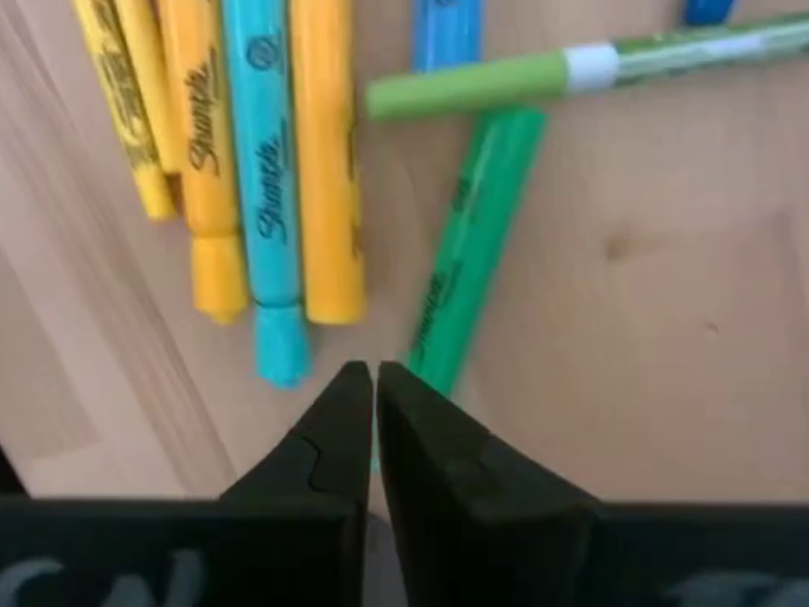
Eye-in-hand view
Operator: In which direction, left or right, would the green marker located at (x=602, y=66) travel across the frame if it were taken away from the middle?
Robot: Right.
Operator: To measure how far the green marker located at (x=602, y=66) is from the gripper, holding the tape's zero end at the gripper, which way would the tape run as seen from the camera, right or left?
Robot: Right.
